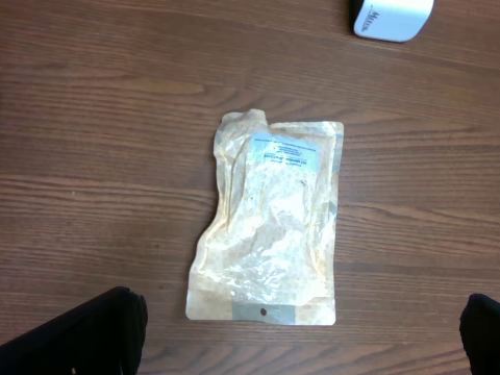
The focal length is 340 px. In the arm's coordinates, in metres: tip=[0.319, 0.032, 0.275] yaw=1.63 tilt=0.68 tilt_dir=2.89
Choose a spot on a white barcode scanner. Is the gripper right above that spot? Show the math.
White barcode scanner: at (390, 20)
Going straight down, the gripper lands at: (239, 267)
Offset right in the picture ≈ 0.171 m
Offset up in the picture ≈ 0.296 m
Picture right, in the arm's axes = (cos(yaw), sin(yaw)) = (cos(1.63), sin(1.63)) = (-0.059, 0.998)
Picture up, in the arm's axes = (-sin(yaw), cos(yaw)) = (-0.998, -0.059)
Move = offset right × picture right + offset up × picture up = 0.171 × (-0.059, 0.998) + 0.296 × (-0.998, -0.059) = (-0.305, 0.153) m
Target = tip + move = (0.319, 0.032) + (-0.305, 0.153) = (0.014, 0.185) m
Distance to move = √((-0.305)² + 0.153²) = 0.341 m
Lined up (within 0.02 m)? 0.341 ≥ 0.02, so no
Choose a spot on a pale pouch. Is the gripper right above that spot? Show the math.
Pale pouch: at (260, 279)
Going straight down, the gripper lands at: (239, 267)
Offset right in the picture ≈ 0.022 m
Offset up in the picture ≈ -0.013 m
Picture right, in the arm's axes = (cos(yaw), sin(yaw)) = (cos(1.63), sin(1.63)) = (-0.059, 0.998)
Picture up, in the arm's axes = (-sin(yaw), cos(yaw)) = (-0.998, -0.059)
Move = offset right × picture right + offset up × picture up = 0.022 × (-0.059, 0.998) + (-0.013) × (-0.998, -0.059) = (0.012, 0.023) m
Target = tip + move = (0.319, 0.032) + (0.012, 0.023) = (0.331, 0.055) m
Distance to move = √(0.012² + 0.023²) = 0.026 m
Lined up (within 0.02 m)? 0.026 ≥ 0.02, so no
